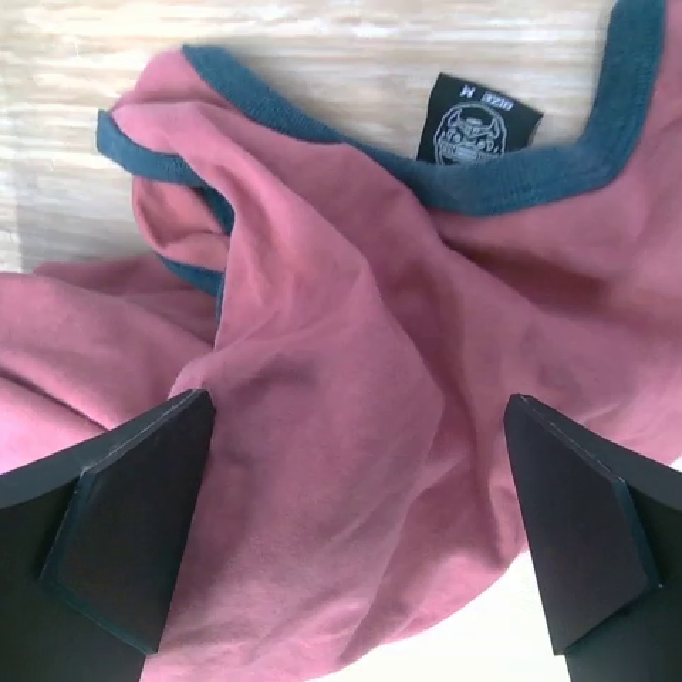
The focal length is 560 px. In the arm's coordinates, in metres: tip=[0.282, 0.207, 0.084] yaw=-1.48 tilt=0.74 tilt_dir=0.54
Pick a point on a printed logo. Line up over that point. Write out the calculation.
Printed logo: pixel (471, 134)
Where the gripper would land: (354, 407)
Error right in the picture ~ 0.016 m
Error up in the picture ~ 0.077 m
Picture right, in the arm's axes = (cos(yaw), sin(yaw)) = (cos(-1.48), sin(-1.48)) = (0.091, -0.996)
Picture up, in the arm's axes = (-sin(yaw), cos(yaw)) = (0.996, 0.091)
Move = error right * picture right + error up * picture up = 0.016 * (0.091, -0.996) + 0.077 * (0.996, 0.091) = (0.078, -0.009) m
Target = tip + move = (0.282, 0.207) + (0.078, -0.009) = (0.360, 0.198) m
Length of the move = sqrt(0.078**2 + (-0.009)**2) = 0.079 m
Lined up before the move (within 0.02 m)? 0.079 >= 0.02, so no
